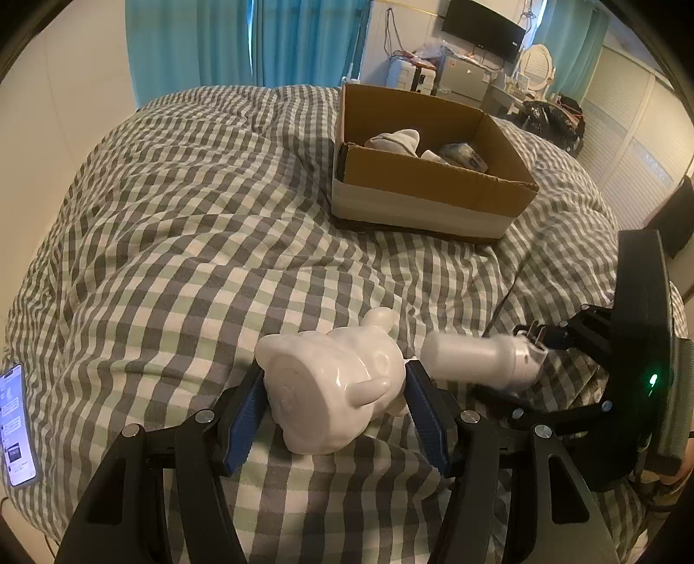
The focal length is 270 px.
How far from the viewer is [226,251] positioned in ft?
0.515

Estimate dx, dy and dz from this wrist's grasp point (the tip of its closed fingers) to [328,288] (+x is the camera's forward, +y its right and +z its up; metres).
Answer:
(0.043, -0.005, 0.041)

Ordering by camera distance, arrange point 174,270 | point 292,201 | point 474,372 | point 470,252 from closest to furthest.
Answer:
point 174,270
point 474,372
point 292,201
point 470,252

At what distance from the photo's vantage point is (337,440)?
84mm

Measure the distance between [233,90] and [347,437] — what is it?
0.729 m

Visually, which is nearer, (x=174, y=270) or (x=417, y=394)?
(x=417, y=394)

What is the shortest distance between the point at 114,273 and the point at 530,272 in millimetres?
382

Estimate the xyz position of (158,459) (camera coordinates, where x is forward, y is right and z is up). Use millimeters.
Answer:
(56, -54, -49)

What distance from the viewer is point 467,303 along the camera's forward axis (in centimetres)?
23.8

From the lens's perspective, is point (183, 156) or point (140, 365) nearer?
point (140, 365)

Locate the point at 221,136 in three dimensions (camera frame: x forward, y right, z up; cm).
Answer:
(28.0, -15.0, 21.0)

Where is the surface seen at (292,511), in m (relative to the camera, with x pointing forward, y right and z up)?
(0.079, -0.017, -0.084)

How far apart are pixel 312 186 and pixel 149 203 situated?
0.178m

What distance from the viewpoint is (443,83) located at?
1.363 m

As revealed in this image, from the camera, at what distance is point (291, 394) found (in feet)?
0.291

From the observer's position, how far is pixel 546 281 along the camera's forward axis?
22.0 cm

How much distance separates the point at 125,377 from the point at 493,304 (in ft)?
0.987

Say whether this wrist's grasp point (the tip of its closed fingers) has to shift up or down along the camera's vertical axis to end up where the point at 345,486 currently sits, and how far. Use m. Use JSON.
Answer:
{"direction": "down", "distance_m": 0.047}

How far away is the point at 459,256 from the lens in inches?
10.98

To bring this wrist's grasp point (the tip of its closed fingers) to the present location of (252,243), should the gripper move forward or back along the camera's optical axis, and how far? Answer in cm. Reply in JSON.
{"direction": "forward", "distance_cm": 3.9}

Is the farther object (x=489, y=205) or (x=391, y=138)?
(x=391, y=138)

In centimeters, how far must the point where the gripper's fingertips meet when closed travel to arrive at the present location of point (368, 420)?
4.3

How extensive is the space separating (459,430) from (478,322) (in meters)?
0.193

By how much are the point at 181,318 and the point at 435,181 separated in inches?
8.88

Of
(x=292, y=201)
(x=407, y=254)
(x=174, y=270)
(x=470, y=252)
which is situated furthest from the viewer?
(x=470, y=252)

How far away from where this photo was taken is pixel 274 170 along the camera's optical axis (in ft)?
0.861

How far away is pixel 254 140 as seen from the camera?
11.58 inches
